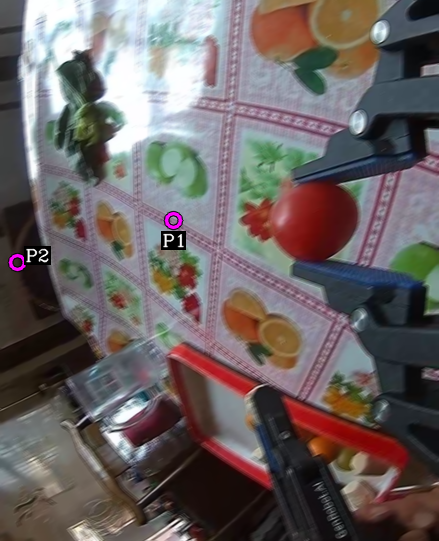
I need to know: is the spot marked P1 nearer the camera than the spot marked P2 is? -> Yes.
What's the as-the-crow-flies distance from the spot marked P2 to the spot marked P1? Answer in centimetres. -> 165.5 centimetres.
